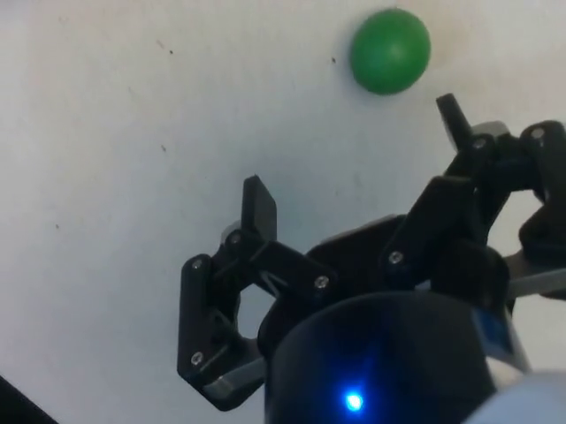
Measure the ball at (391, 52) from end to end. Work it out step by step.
Actual size ≈ 4.2 cm
Endpoints: (359, 26), (420, 77)
Size in the image = √((420 - 359)² + (77 - 26)²) = 80 px
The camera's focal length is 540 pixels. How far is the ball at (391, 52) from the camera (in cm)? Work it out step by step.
Distance from the camera = focal length × actual size / size in the image = 540 × 4.2 / 80 = 28.4 cm
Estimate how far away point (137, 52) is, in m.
0.324
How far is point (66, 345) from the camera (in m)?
0.500
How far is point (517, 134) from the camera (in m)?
0.338
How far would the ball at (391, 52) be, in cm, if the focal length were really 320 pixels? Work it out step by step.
Distance from the camera = focal length × actual size / size in the image = 320 × 4.2 / 80 = 16.8 cm
